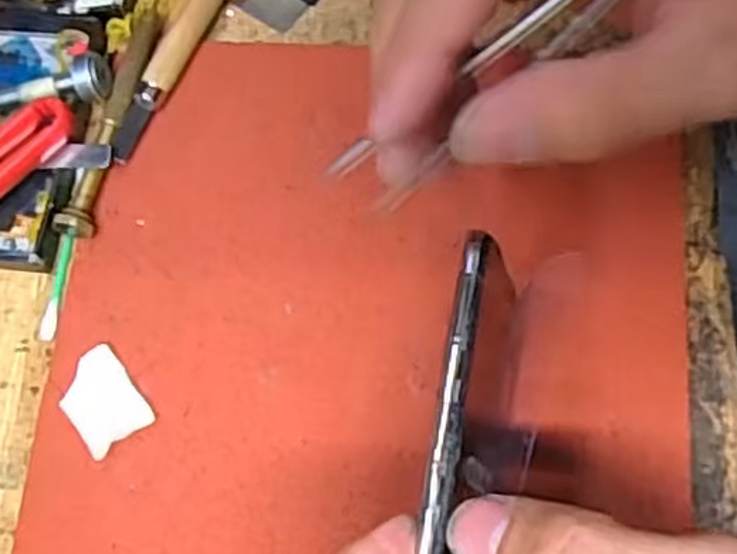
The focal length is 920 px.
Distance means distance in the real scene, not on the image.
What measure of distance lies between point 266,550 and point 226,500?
1.9 centimetres

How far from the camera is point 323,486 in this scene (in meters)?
0.29

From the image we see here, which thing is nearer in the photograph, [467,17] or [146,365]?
[467,17]

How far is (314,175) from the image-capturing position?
1.044ft

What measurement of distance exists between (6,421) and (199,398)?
68 millimetres

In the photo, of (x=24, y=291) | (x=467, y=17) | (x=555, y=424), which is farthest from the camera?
(x=24, y=291)

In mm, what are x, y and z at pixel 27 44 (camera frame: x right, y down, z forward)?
(-132, -90, 342)

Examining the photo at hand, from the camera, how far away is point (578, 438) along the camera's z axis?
286mm

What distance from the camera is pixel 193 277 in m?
0.31

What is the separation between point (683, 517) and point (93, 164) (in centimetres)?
21.9

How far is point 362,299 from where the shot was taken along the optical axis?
0.30 meters

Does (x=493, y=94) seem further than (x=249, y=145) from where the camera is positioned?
No

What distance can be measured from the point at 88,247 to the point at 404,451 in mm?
128

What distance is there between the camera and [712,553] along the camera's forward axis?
7.16 inches

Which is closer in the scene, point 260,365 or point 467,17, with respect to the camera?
point 467,17

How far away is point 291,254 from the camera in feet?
1.02

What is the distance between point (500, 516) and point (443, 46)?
10.3 centimetres

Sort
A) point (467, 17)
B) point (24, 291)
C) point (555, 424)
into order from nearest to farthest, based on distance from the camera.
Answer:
point (467, 17), point (555, 424), point (24, 291)

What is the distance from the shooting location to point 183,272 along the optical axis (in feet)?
1.02

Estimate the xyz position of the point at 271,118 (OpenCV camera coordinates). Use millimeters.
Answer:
(-35, -57, 327)

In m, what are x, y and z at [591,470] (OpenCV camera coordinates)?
(0.066, 0.058, 0.284)

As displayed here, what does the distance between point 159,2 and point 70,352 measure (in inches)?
5.49

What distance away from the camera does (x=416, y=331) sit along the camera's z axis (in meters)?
0.30
